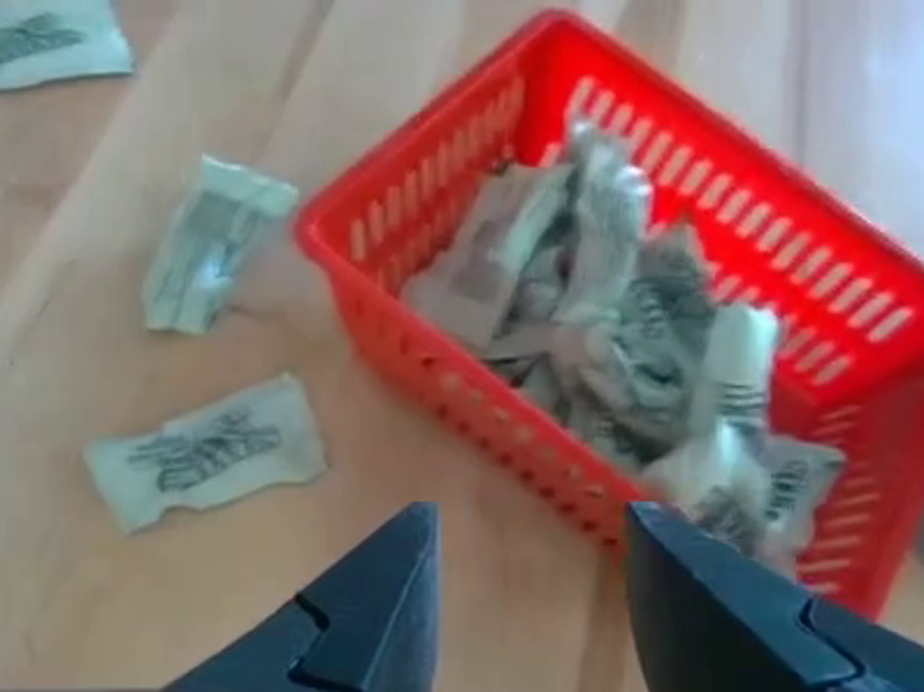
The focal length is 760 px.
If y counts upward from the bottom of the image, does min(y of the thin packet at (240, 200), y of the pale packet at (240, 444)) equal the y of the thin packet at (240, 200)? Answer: no
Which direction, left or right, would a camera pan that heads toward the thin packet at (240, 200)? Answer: left
